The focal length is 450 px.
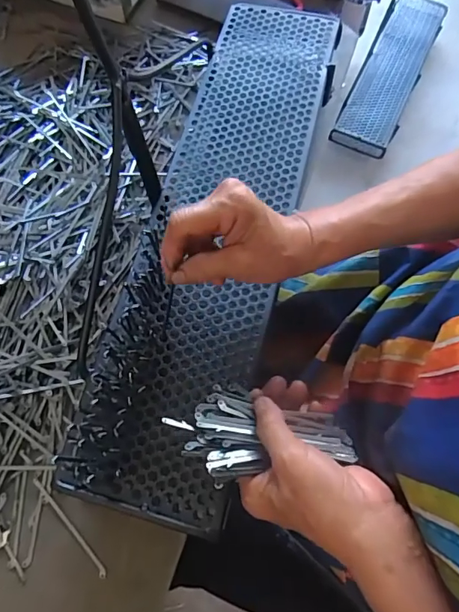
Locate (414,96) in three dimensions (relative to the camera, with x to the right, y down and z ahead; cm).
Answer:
(51.5, -59.5, 126.6)

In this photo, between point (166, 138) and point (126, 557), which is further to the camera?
point (166, 138)

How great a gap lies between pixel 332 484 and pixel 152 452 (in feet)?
0.515

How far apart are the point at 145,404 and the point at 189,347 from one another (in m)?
0.062

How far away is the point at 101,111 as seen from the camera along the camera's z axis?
580mm

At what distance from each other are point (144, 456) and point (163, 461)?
0.054 ft

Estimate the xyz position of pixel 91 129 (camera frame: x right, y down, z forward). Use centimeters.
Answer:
(-18.2, -23.2, 56.2)

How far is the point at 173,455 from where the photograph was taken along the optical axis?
38.1 cm

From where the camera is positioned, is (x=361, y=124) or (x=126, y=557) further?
(x=361, y=124)

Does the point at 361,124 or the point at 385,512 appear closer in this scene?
the point at 385,512

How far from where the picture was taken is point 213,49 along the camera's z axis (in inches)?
21.24

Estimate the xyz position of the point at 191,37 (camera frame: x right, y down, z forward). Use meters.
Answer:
(-0.059, -0.404, 0.645)

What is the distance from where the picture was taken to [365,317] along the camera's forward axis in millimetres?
484

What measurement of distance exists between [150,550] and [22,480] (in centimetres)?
14.1

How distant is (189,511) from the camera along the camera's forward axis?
0.371 m

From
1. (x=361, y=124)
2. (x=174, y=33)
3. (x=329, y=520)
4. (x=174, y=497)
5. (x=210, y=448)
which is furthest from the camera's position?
(x=361, y=124)

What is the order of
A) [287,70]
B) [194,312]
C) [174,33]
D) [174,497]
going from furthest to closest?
1. [174,33]
2. [287,70]
3. [194,312]
4. [174,497]

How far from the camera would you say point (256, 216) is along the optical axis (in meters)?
0.313

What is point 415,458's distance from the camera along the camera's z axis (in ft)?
0.939

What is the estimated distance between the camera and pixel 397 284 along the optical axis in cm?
47.5

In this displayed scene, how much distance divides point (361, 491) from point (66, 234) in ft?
1.262

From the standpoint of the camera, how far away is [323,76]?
528mm

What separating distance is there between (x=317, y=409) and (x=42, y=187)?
0.405 meters
